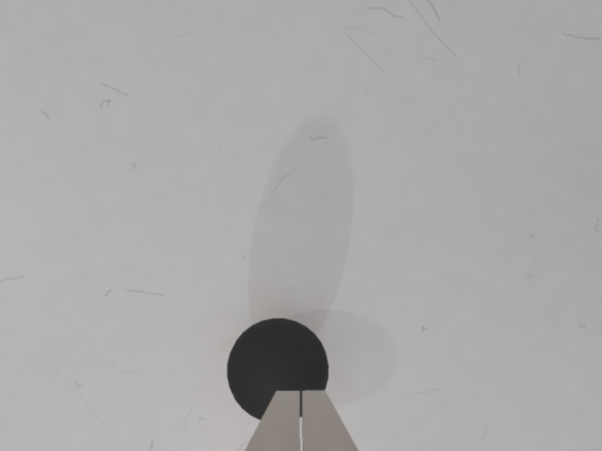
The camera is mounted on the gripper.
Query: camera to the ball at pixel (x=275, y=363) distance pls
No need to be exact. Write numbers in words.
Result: twenty-two centimetres
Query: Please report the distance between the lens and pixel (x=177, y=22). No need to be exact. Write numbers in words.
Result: twenty-five centimetres
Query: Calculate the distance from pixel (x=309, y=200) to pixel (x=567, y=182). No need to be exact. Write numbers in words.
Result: twelve centimetres
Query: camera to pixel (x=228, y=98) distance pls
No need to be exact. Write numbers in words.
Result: twenty-five centimetres
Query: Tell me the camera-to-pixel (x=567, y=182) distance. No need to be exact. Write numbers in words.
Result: twenty-five centimetres
